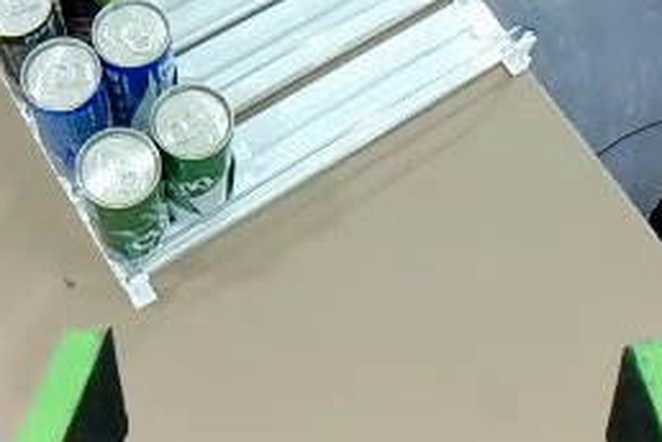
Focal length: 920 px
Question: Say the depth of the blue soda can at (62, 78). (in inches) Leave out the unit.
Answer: 22.2

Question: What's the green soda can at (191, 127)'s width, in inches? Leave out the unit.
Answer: 1.7

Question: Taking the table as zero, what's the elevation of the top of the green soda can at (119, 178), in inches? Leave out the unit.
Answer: 5.6

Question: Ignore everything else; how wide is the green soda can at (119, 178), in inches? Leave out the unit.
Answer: 1.9

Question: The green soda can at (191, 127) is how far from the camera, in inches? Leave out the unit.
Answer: 22.1

